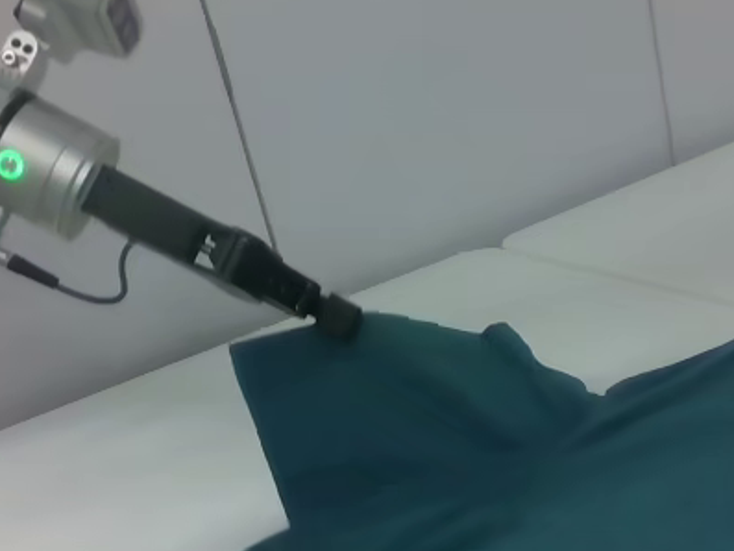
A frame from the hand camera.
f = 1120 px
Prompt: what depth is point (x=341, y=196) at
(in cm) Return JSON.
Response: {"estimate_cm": 92.6}

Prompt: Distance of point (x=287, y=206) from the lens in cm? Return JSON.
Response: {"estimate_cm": 91.0}

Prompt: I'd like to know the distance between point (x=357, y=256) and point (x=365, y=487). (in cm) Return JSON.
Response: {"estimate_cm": 39.2}

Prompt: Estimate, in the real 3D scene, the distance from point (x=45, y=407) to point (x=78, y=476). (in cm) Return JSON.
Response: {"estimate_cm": 18.2}

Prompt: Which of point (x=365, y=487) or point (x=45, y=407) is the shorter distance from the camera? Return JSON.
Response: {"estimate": "point (x=365, y=487)"}

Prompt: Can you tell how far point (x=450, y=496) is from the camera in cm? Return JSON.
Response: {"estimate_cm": 54.2}

